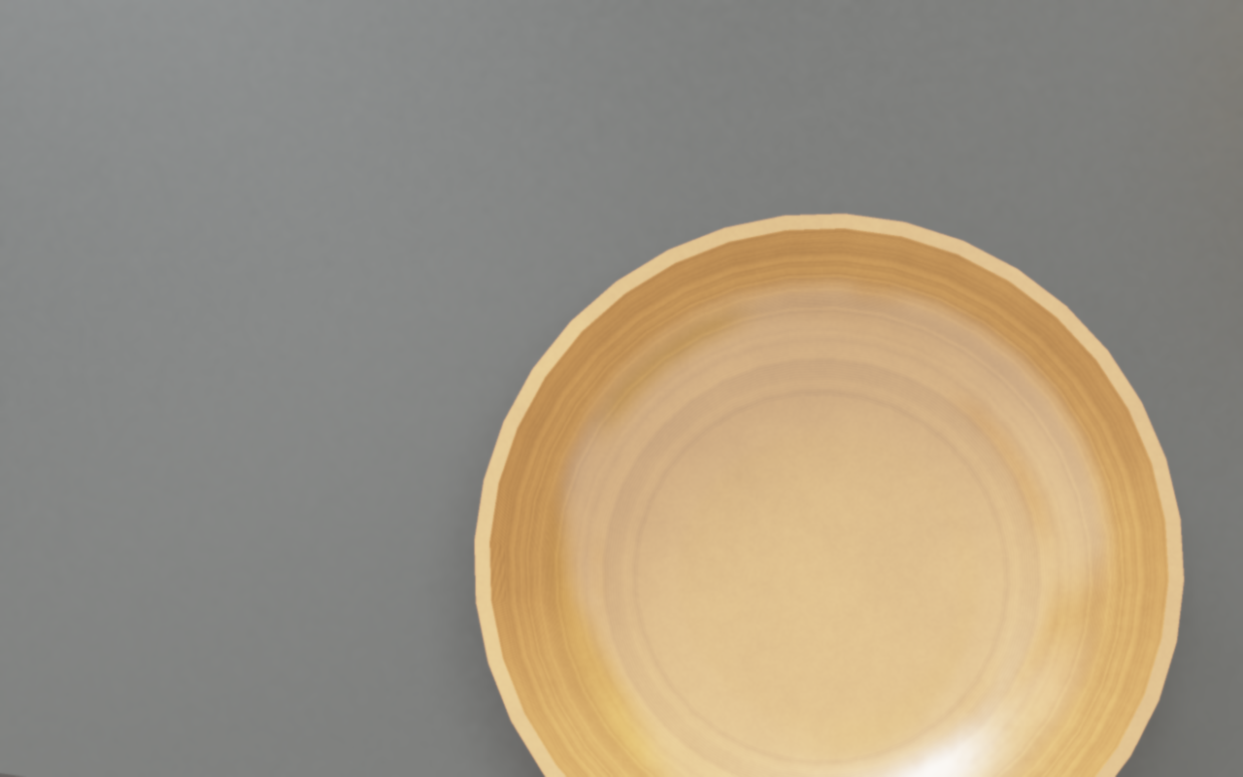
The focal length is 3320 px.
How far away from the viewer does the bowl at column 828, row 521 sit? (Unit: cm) Roughly 70.3 centimeters
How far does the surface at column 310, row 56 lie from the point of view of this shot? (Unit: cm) Roughly 72.5 centimeters
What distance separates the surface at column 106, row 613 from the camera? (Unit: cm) Roughly 70.5 centimeters
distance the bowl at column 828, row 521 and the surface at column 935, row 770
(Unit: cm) Roughly 5.7 centimeters
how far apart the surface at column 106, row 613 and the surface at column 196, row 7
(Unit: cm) Roughly 13.4 centimeters
